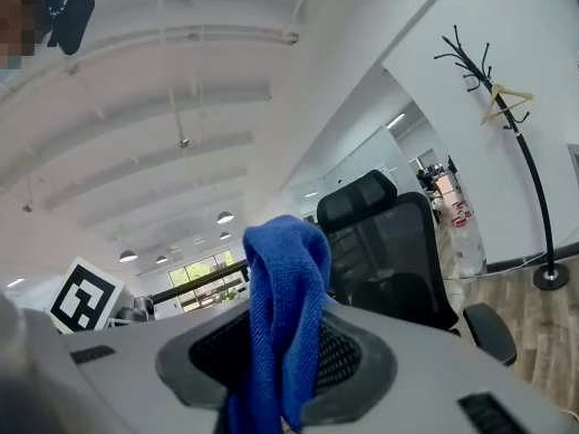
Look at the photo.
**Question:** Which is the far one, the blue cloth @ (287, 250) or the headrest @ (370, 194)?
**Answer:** The more distant is the headrest.

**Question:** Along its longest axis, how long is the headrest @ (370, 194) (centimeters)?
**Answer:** That's around 34.6 centimeters.

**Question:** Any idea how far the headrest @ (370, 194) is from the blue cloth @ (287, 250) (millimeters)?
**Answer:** Approximately 690 millimeters.

